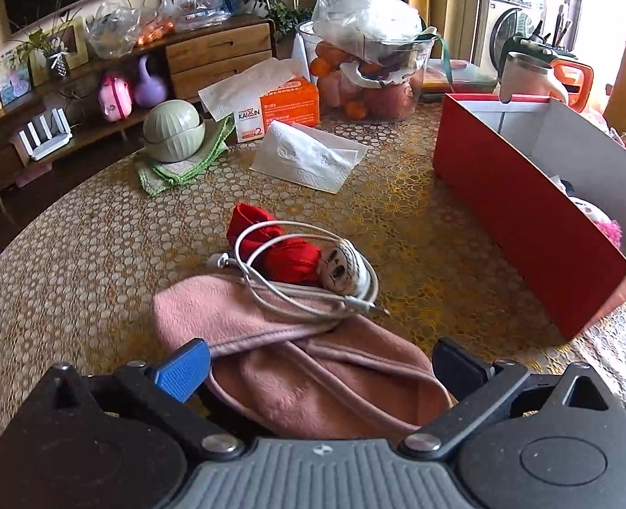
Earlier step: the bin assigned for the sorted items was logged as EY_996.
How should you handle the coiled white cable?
Lift it gently by the whole coil so that it doesn't unwind or snag on the things around it.
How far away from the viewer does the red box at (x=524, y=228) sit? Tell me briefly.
The red box at (x=524, y=228) is at a depth of 281mm.
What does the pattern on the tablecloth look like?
It has a repeating pattern of small, pale, roundish shapes.
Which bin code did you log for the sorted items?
EY_996
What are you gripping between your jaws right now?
Nothing, the jaws are open
